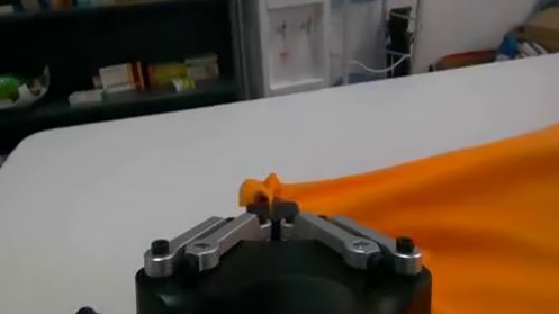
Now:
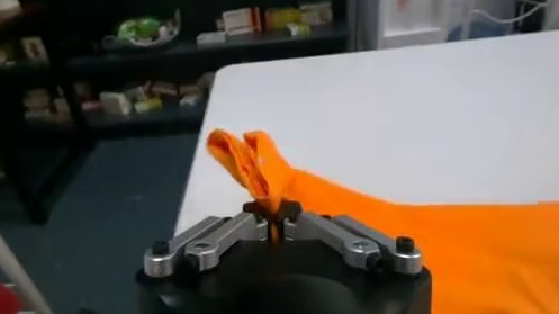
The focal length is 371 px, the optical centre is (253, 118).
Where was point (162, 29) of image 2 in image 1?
[22, 89]
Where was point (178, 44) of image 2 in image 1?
[45, 105]
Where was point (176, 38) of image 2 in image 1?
[42, 99]
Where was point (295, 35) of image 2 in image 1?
[180, 90]
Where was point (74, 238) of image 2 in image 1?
out of view
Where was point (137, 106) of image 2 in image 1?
out of view
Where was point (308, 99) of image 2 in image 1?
[133, 173]
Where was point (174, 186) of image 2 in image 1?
hidden
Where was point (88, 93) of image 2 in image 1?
out of view
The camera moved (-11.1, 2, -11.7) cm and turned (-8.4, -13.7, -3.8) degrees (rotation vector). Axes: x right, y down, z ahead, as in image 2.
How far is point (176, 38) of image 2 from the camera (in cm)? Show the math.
Same point in image 1: (42, 99)
Lens distortion: small
Without the rotation = (42, 99) rotated by (8.4, 13.7, 3.8) degrees = (148, 38)
Disparity in x = 148 − 176 = -28 px
Pixels from centre = 148 − 253 = -105 px
Depth = (focal length × move right − pixels from centre × move ahead) / disparity = (371 × (-11.1) − (-105) × (-11.7)) / (-28) = (-4118.1 − 1228.5) / (-28) = -5346.6 / (-28) = 191.0 cm
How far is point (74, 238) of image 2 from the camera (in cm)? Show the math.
Same point in image 1: out of view, so can't triangulate
Depth by eye ≈ 148.0 cm
